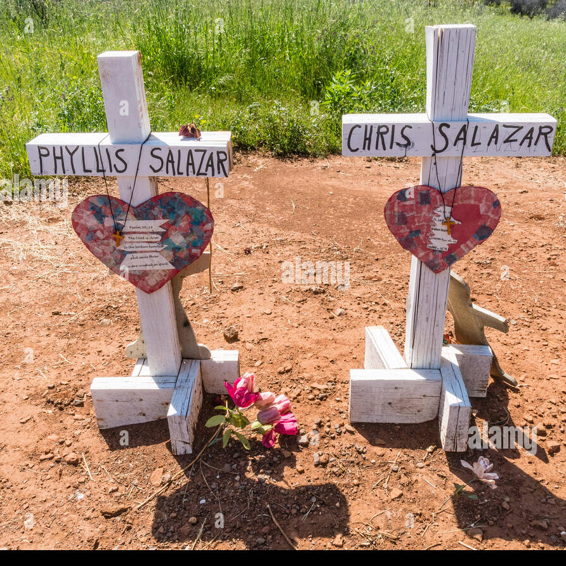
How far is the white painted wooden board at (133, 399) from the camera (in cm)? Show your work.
Opposite edges: (90, 392), (174, 389)
Real size ≈ 37.7 cm
Apparent size = √((174 - 90)² + (392 - 389)²) = 84 px
Focal length ≈ 570 px
Distance from the camera = focal length × real size / apparent size = 570 × 37.7 / 84 = 255.8 cm
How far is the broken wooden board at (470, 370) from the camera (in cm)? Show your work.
Opposite edges: (469, 344), (469, 397)
Real size ≈ 25.0 cm
Apparent size = 397 - 344 = 53 px
Distance from the camera = focal length × real size / apparent size = 570 × 25.0 / 53 = 268.9 cm
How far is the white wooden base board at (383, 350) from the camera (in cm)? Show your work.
Opposite edges: (381, 325), (381, 369)
Real size ≈ 21.4 cm
Apparent size = 369 - 325 = 44 px
Distance from the camera = focal length × real size / apparent size = 570 × 21.4 / 44 = 277.2 cm
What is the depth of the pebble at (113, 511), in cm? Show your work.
Opposite edges: (100, 512), (130, 508)
Real size ≈ 12.0 cm
Apparent size = √((130 - 100)² + (512 - 508)²) = 30 px
Distance from the camera = focal length × real size / apparent size = 570 × 12.0 / 30 = 228.0 cm
